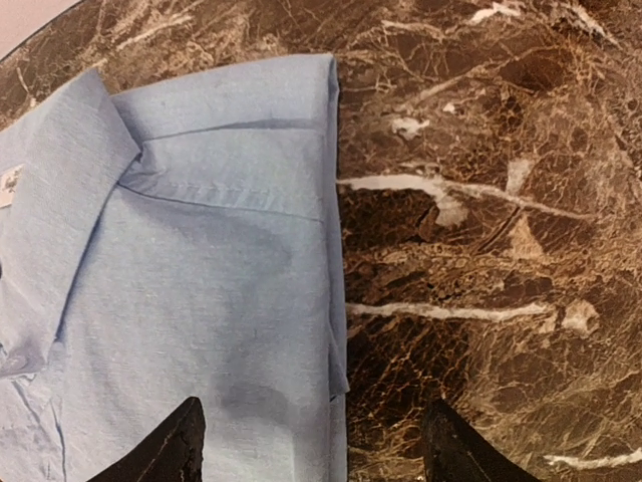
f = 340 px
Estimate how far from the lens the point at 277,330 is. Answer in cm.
9.3 cm

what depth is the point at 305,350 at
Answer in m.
0.090 m

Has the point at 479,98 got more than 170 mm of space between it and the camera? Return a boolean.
false

